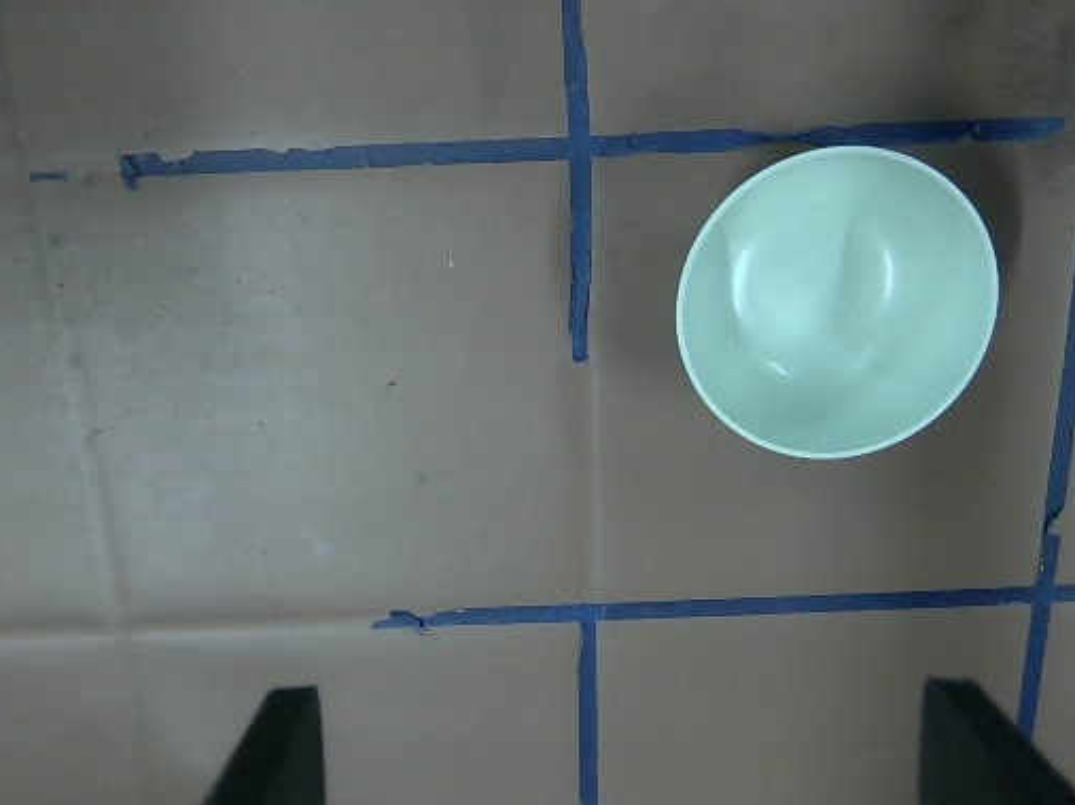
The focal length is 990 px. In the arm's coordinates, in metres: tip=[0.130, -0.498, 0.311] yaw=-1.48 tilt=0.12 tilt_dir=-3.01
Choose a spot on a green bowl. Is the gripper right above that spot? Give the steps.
Green bowl: at (838, 299)
Where the gripper would land: (565, 326)
Error right in the image ≈ 0.126 m
Error up in the image ≈ 0.012 m
Image right, in the arm's axes = (cos(yaw), sin(yaw)) = (cos(-1.48), sin(-1.48)) = (0.091, -0.996)
Image up, in the arm's axes = (-sin(yaw), cos(yaw)) = (0.996, 0.091)
Move = error right · image right + error up · image up = 0.126 · (0.091, -0.996) + 0.012 · (0.996, 0.091) = (0.023, -0.124) m
Target = tip + move = (0.130, -0.498) + (0.023, -0.124) = (0.153, -0.622) m
Length of the move = √(0.023² + (-0.124)²) = 0.126 m
Lined up (within 0.02 m)? 0.126 ≥ 0.02, so no
